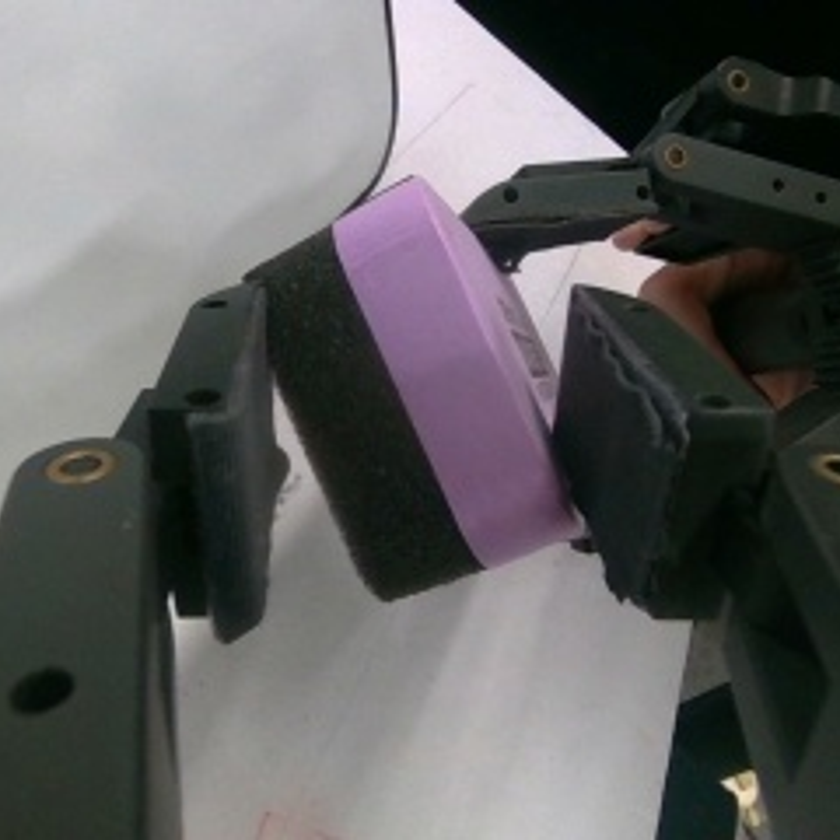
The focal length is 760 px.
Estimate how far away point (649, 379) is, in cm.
8.7
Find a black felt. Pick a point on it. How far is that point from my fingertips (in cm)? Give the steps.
Where the fingertips would meet: at (404, 387), depth: about 10.8 cm
Black felt: at (369, 463), depth: about 11.5 cm
Ahead = object depth - fingertip depth = 11.5 - 10.8 = 0.7 cm
Right of the fingertips: about -0.5 cm
Down from the fingertips: about 1.1 cm
Straight-line distance = sqrt(ahead^2 + right^2 + down^2) = sqrt(0.7^2 + (-0.5)^2 + 1.1^2) = 1.4 cm
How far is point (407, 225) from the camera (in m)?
0.109
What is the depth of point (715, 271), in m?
0.208
